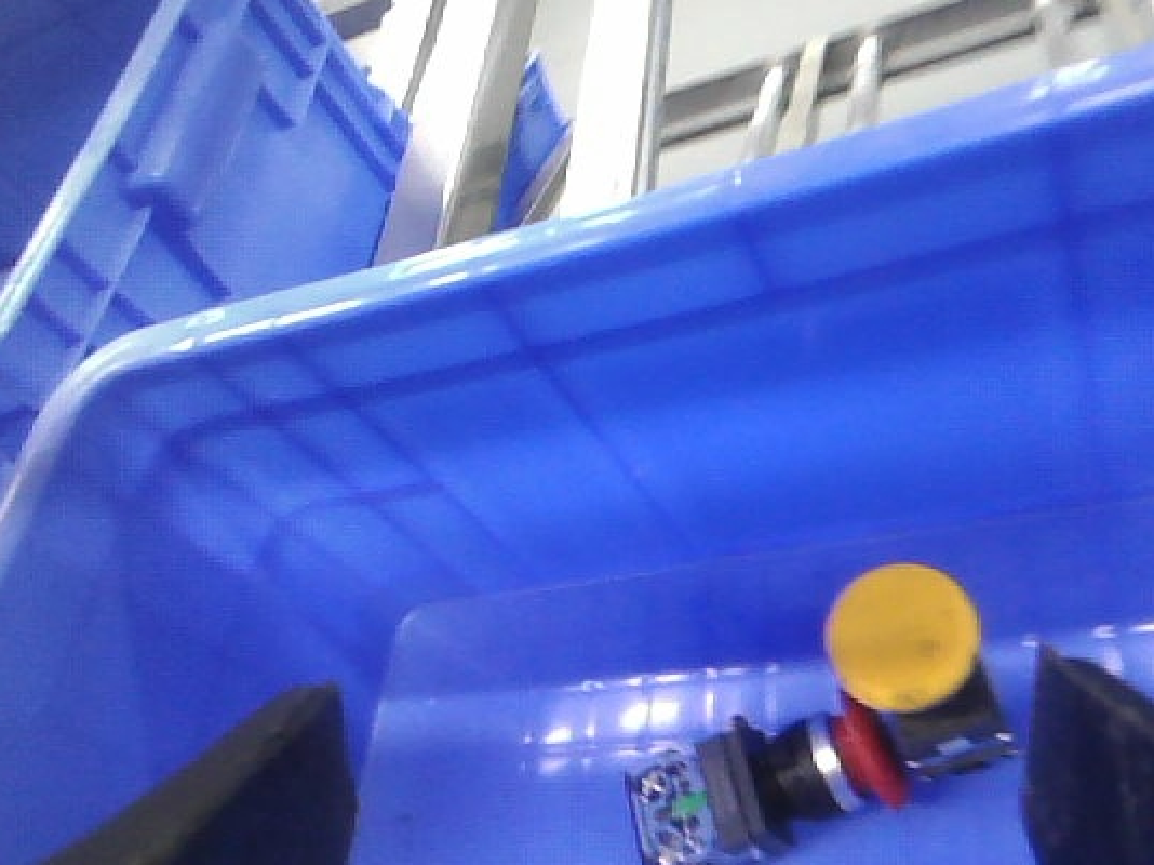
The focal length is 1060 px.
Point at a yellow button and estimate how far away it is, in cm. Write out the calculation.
Position in the image: (900, 626)
Edge pixels: (826, 637), (980, 637)
Span in pixels = 980 − 826 = 154 px
Actual span ≈ 3.7 cm
Depth = focal length × actual span / span in pixels = 1060 × 3.7 / 154 = 25.5 cm
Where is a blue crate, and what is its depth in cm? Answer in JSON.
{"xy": [545, 485], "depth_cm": 34.2}
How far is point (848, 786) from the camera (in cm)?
30.0
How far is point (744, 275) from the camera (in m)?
0.259
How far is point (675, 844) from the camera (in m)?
0.308
